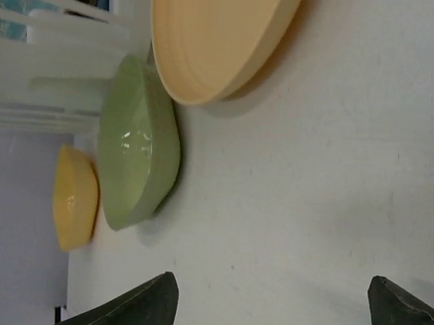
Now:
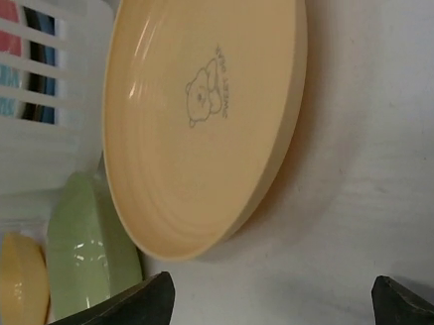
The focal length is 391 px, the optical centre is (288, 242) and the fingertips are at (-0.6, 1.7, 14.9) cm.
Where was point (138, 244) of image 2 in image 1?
[174, 96]
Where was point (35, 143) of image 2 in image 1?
[92, 28]
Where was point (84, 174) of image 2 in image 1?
[135, 57]
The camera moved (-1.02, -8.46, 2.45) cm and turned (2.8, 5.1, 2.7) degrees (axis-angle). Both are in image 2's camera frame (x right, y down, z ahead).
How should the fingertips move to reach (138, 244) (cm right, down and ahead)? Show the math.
In image 1: (174, 96)
Lens distortion: small
Without the rotation = (174, 96) rotated by (-2.8, -5.1, -2.7) degrees = (131, 120)
Disparity in y = 120 − 244 = -124 px
Pixels from centre = 120 − 242 = -122 px
Depth = (focal length × move down − pixels from centre × move ahead) ÷ disparity = (391 × (-8.46) − (-122) × 2.45) ÷ (-124) = (-3307.86 − (-298.9)) ÷ (-124) = -3008.96 ÷ (-124) = 24.3 cm
Right of the camera = (x − centre x) × depth ÷ focal length = (138 − 288) × 24.3 ÷ 391 = -9.3 cm
Down from the camera = (y − centre y) × depth ÷ focal length = (244 − 242) × 24.3 ÷ 391 = 0.1 cm
From the fingertips = (right, down, depth) − fingertips = (-9.3, 0.1, 24.3) − (-0.6, 1.7, 14.9) = (-8.7, -1.6, 9.4) cm
Is that point where the fingertips would close? no
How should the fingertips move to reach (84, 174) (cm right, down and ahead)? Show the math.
In image 1: (135, 57)
Lens distortion: small
Without the rotation = (135, 57) rotated by (-2.8, -5.1, -2.7) degrees = (89, 81)
Disparity in y = 81 − 174 = -93 px
Pixels from centre = 81 − 242 = -161 px
Depth = (focal length × move down − pixels from centre × move ahead) ÷ disparity = (391 × (-8.46) − (-161) × 2.45) ÷ (-93) = (-3307.86 − (-394.45)) ÷ (-93) = -2913.41 ÷ (-93) = 31.3 cm
Right of the camera = (x − centre x) × depth ÷ focal length = (84 − 288) × 31.3 ÷ 391 = -16.3 cm
Down from the camera = (y − centre y) × depth ÷ focal length = (174 − 242) × 31.3 ÷ 391 = -5.4 cm
From the fingertips = (right, down, depth) − fingertips = (-16.3, -5.4, 31.3) − (-0.6, 1.7, 14.9) = (-15.7, -7.1, 16.4) cm
Is that point where the fingertips would close? no
